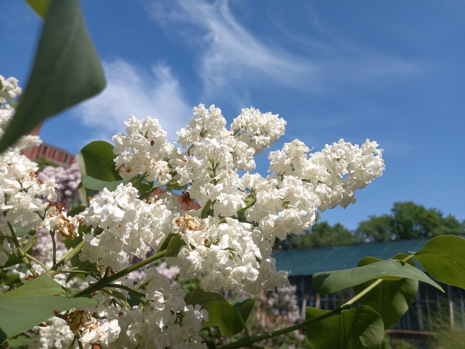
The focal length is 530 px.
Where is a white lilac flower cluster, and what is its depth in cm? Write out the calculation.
Pixel: (225, 195)
Opposite edges: (83, 218), (383, 169)
Apparent size = √((383 - 83)² + (218 - 169)²) = 304 px
True size ≈ 21.6 cm
Distance = focal length × true size / apparent size = 530 × 21.6 / 304 = 37.7 cm
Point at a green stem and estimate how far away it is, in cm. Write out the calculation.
Pixel: (118, 275)
Opposite edges: (73, 296), (165, 252)
Apparent size = √((165 - 73)² + (296 - 252)²) = 102 px
True size ≈ 6.8 cm
Distance = focal length × true size / apparent size = 530 × 6.8 / 102 = 35.3 cm
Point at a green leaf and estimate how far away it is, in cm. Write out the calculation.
Pixel: (367, 275)
Opposite edges: (312, 281), (440, 286)
Apparent size = √((440 - 312)² + (286 - 281)²) = 128 px
True size ≈ 8.8 cm
Distance = focal length × true size / apparent size = 530 × 8.8 / 128 = 36.4 cm
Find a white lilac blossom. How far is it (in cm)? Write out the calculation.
Pixel: (330, 168)
Opposite edges: (270, 164), (382, 173)
Apparent size = √((382 - 270)² + (173 - 164)²) = 112 px
True size ≈ 8.9 cm
Distance = focal length × true size / apparent size = 530 × 8.9 / 112 = 42.1 cm
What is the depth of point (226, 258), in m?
0.335
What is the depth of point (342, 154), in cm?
42.7
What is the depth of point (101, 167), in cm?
54.0
